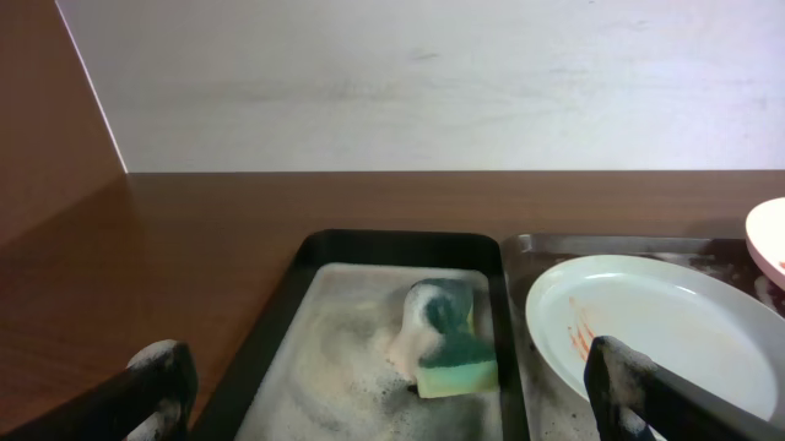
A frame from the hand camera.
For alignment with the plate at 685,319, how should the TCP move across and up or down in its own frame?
right 23.8cm; down 13.9cm
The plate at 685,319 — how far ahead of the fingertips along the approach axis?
18.2cm
